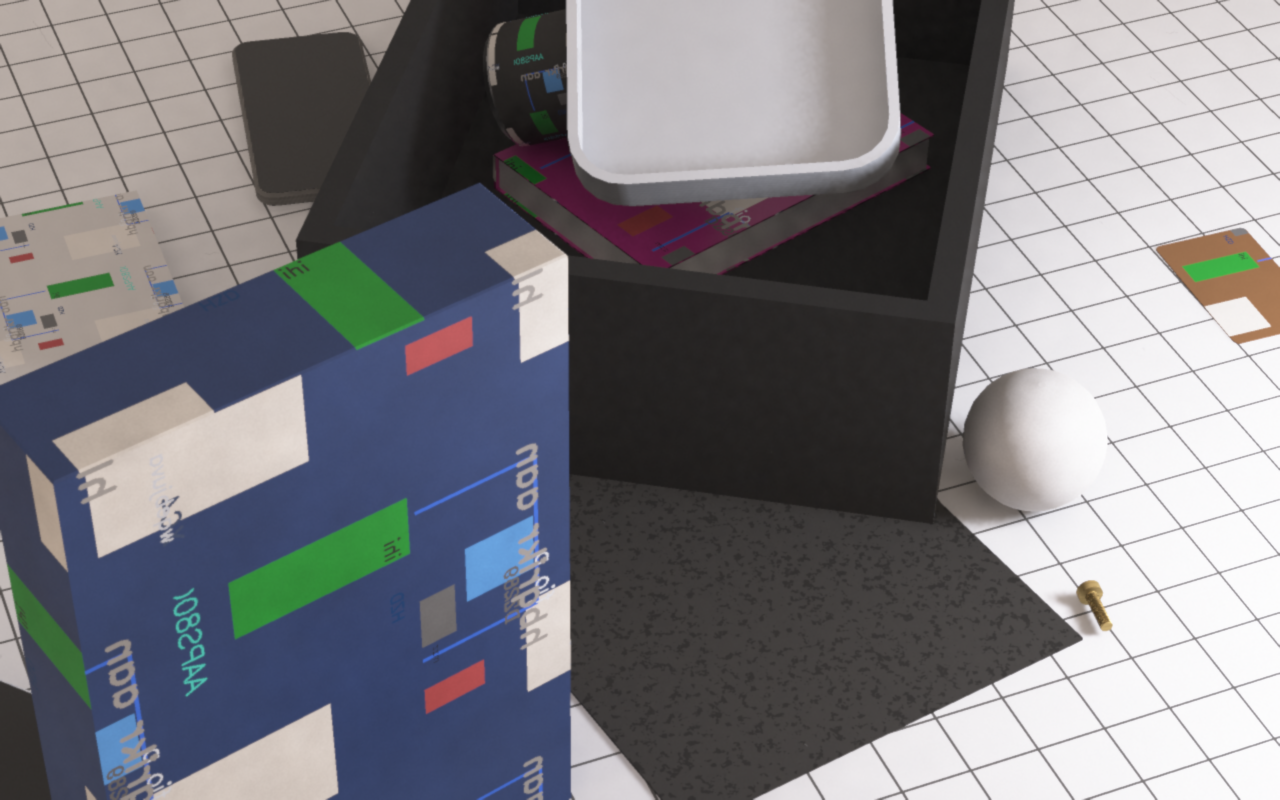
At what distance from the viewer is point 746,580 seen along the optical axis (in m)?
1.25

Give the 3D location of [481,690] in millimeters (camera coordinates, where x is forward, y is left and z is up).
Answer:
(1068, 62, -113)

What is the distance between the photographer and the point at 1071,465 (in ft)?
4.09

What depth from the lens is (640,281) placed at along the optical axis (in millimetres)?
1221

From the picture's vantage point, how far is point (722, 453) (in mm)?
1275

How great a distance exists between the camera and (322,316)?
3.065ft

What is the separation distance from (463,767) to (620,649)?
0.473 feet

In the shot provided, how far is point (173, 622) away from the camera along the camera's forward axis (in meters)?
0.94

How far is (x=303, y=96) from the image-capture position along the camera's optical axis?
1530 mm

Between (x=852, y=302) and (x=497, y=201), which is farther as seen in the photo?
(x=852, y=302)

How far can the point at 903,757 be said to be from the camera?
3.834 ft

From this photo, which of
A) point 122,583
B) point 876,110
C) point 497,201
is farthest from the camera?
point 876,110

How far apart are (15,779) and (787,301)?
390mm

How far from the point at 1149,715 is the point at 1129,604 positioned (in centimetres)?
6.9

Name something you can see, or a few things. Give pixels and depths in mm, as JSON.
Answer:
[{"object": "ball", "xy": [1034, 439], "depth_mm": 1243}, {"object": "card", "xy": [1230, 281], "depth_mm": 1423}]

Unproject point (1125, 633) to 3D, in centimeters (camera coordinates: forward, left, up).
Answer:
(122.7, -21.8, -10.5)

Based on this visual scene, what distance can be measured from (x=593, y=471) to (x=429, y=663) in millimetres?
274

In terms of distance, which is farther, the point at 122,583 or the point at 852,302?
the point at 852,302
